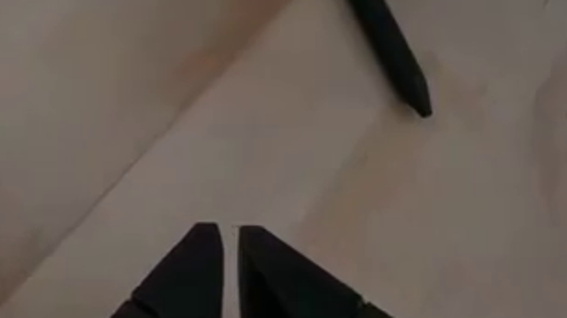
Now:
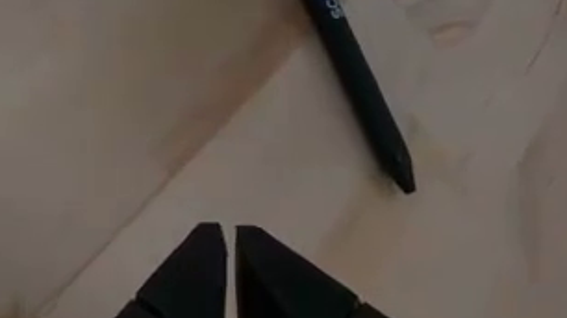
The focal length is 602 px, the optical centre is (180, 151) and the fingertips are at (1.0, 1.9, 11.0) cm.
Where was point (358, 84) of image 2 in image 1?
[372, 14]
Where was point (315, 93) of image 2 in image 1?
[328, 27]
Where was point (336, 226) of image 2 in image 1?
[349, 160]
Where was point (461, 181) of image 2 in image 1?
[477, 111]
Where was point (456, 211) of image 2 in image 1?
[473, 141]
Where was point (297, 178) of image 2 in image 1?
[310, 111]
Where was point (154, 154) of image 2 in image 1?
[163, 92]
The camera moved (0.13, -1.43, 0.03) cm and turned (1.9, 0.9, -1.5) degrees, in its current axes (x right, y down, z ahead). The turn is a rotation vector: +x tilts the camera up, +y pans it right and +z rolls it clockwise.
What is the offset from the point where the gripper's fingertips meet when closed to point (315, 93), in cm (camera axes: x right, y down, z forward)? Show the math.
Same point in image 1: (328, 27)
Lens distortion: small
Without the rotation = (328, 27) rotated by (-1.9, -0.9, 1.5) degrees = (320, 52)
Parallax in y = 52 - 93 = -41 px
Pixels from centre = 52 - 151 = -99 px
Depth = (focal length × move down - pixels from centre × move ahead) / parallax = (602 × (-1.43) - (-99) × 0.03) / (-41) = (-860.86 - (-2.97)) / (-41) = -857.89 / (-41) = 20.9 cm
Right of the camera = (x - centre x) × depth / focal length = (315 - 180) × 20.9 / 602 = 4.7 cm
Down from the camera = (y - centre y) × depth / focal length = (93 - 151) × 20.9 / 602 = -2.0 cm
From the fingertips = (right, down, depth) - fingertips = (4.7, -2.0, 20.9) - (1.0, 1.9, 11.0) = (3.7, -3.9, 9.9) cm
Would closing now pinch that exact spot? no
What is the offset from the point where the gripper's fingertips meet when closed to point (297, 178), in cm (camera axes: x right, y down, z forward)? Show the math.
Same point in image 1: (310, 111)
Lens distortion: small
Without the rotation = (310, 111) rotated by (-1.9, -0.9, 1.5) degrees = (301, 134)
Parallax in y = 134 - 178 = -44 px
Pixels from centre = 134 - 151 = -17 px
Depth = (focal length × move down - pixels from centre × move ahead) / parallax = (602 × (-1.43) - (-17) × 0.03) / (-44) = (-860.86 - (-0.51)) / (-44) = -860.35 / (-44) = 19.6 cm
Right of the camera = (x - centre x) × depth / focal length = (297 - 180) × 19.6 / 602 = 3.8 cm
Down from the camera = (y - centre y) × depth / focal length = (178 - 151) × 19.6 / 602 = 0.9 cm
From the fingertips = (right, down, depth) - fingertips = (3.8, 0.9, 19.6) - (1.0, 1.9, 11.0) = (2.8, -1.0, 8.6) cm
Would closing now pinch that exact spot? no
